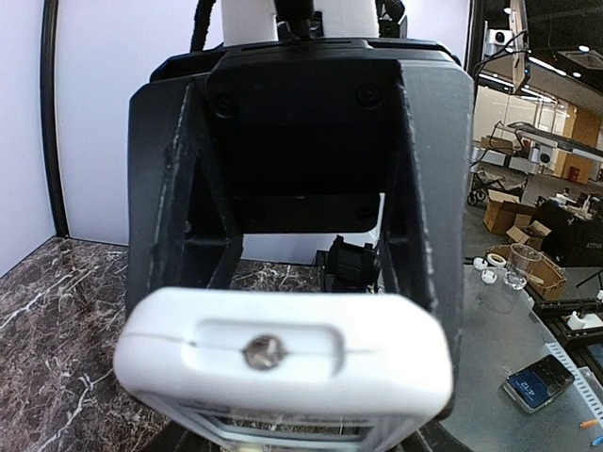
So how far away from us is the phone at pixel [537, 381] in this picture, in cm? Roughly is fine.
Approximately 39 centimetres.
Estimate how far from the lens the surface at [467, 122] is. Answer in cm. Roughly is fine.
Approximately 6 centimetres.
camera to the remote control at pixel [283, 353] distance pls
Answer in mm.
Approximately 35 millimetres.
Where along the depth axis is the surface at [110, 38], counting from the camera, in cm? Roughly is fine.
Approximately 59 centimetres.
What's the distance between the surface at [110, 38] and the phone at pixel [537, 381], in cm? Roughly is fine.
Approximately 112 centimetres.
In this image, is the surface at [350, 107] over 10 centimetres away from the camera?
No.
